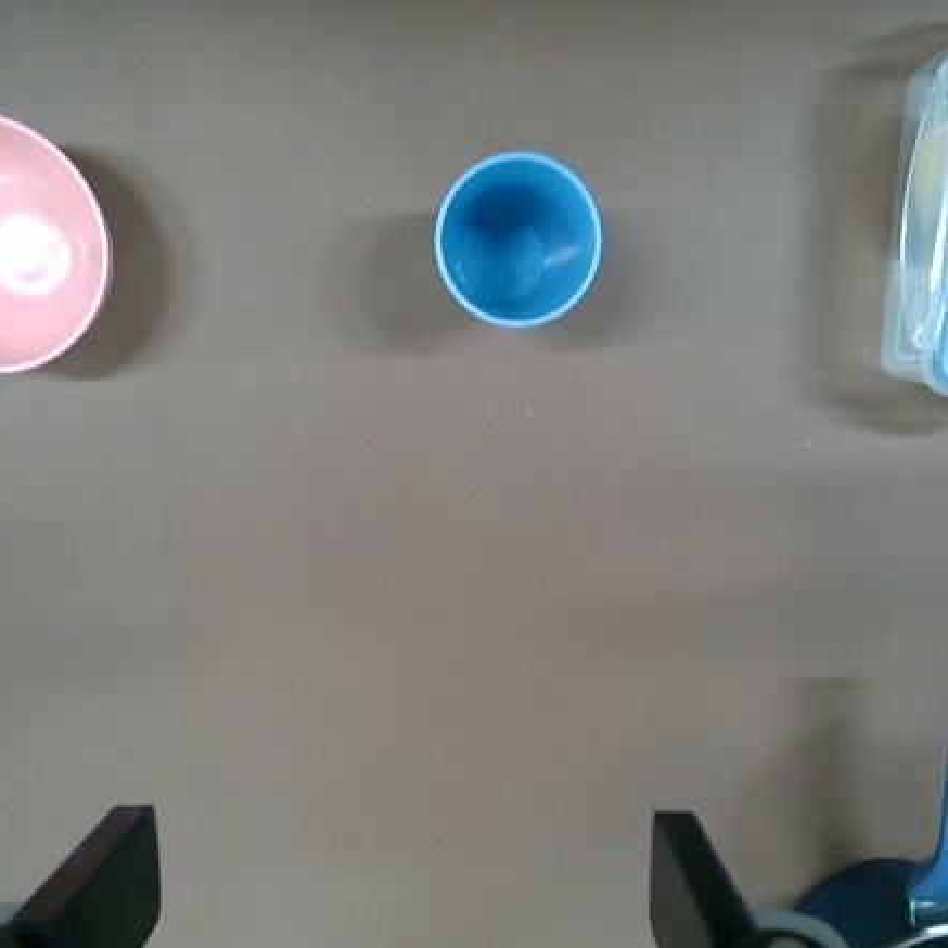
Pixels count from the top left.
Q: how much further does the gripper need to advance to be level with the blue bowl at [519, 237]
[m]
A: about 0.376 m
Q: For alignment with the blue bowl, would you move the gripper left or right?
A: right
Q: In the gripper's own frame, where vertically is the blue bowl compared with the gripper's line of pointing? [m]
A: 0.194 m up
